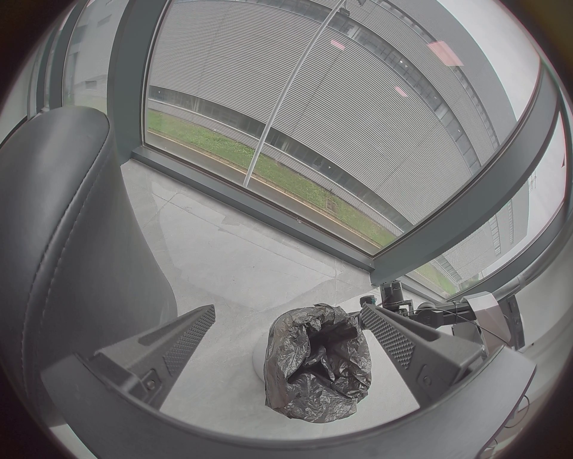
dist pixel x=212, y=356 to pixel x=325, y=166 (centimeters)? Tell me briefly.
=> About 70.4 cm.
What's the distance from my viewpoint to pixel x=325, y=166 (centimeters)? Tell me briefly.
=> Its depth is about 54.4 cm.
Give me the range from the camera to pixel x=192, y=129. Answer in centimeters. Tell me briefly.
=> Looks like 49.5 cm.
How far off is pixel x=192, y=129 from pixel x=339, y=142 (centimeters)? Tell me briefly.
=> My estimate is 56.7 cm.
depth from camera for pixel x=220, y=188
Answer in centimeters. Tell me briefly.
=> That's 61.2 cm.
depth of pixel x=212, y=356
Answer in centimeters. Tell me briefly.
=> Roughly 31.8 cm.
For my depth test, please say which of pixel x=351, y=160 and pixel x=352, y=97 is the farther object. Tell me briefly.
=> Pixel x=351, y=160 is further.
